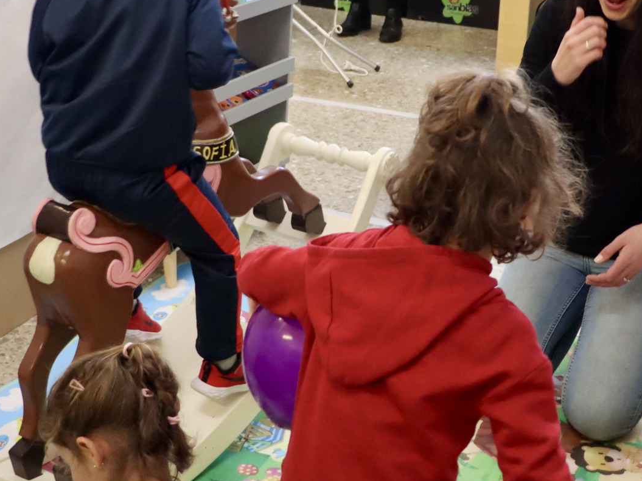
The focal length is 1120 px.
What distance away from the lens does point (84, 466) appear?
144 centimetres

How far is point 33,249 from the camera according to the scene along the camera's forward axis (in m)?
2.21

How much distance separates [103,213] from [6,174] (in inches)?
30.9

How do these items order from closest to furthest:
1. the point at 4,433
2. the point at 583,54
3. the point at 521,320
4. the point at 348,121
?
the point at 521,320 → the point at 583,54 → the point at 4,433 → the point at 348,121

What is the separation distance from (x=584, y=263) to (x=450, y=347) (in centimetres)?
132

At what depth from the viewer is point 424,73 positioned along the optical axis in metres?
5.31

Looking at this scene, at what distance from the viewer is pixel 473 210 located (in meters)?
1.31

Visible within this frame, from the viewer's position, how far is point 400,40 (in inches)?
232

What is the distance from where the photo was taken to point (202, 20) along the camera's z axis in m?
2.13

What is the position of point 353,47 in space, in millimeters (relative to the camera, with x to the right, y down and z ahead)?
(167, -998, 5744)

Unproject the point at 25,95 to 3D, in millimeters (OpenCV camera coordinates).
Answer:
(-770, -378, 2920)

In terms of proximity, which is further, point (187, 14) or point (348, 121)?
point (348, 121)

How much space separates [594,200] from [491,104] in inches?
48.5

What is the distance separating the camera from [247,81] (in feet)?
11.5

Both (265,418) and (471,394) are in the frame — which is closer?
(471,394)

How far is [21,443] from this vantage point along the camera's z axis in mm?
2253

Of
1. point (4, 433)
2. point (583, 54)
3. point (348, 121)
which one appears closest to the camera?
point (583, 54)

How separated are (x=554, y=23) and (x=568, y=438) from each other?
0.95m

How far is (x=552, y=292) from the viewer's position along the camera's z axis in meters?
2.56

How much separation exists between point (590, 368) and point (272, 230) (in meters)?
0.87

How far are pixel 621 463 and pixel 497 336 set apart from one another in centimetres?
132

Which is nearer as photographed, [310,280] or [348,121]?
[310,280]

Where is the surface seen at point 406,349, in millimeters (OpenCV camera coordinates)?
(101, 129, 1322)
